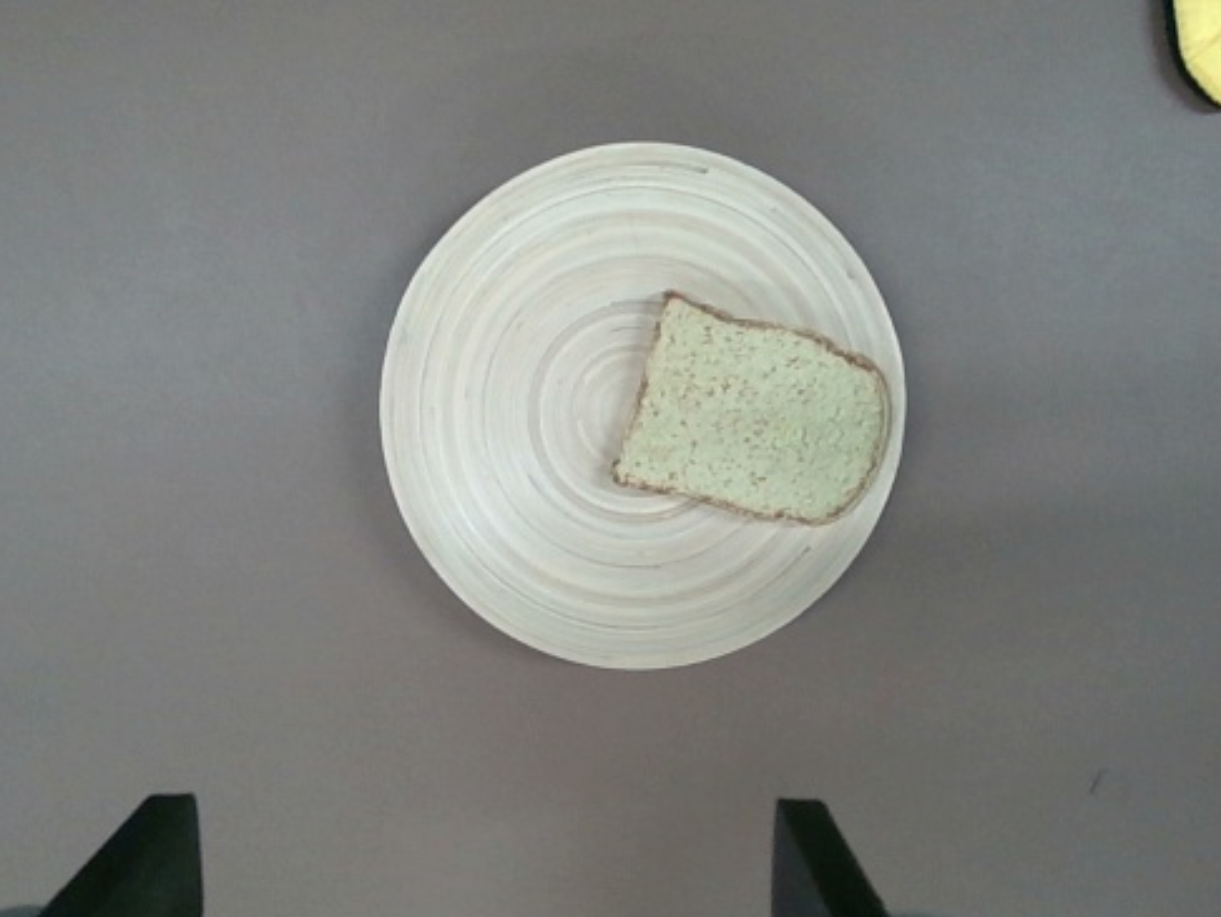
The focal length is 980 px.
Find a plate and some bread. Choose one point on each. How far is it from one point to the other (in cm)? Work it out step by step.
Plate: at (521, 337), depth ≈ 58.1 cm
Bread: at (759, 420), depth ≈ 56.3 cm
Gap in the image plane ≈ 14.7 cm
Depth gap = 58.1 - 56.3 = 1.8 cm
Total distance = √(gap in the image plane² + depth gap²) = √(14.7² + 1.8²) = 14.8 cm
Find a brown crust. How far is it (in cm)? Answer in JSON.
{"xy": [855, 358], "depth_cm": 54.9}
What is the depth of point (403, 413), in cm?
57.0
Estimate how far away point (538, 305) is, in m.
0.577
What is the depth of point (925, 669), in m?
0.624
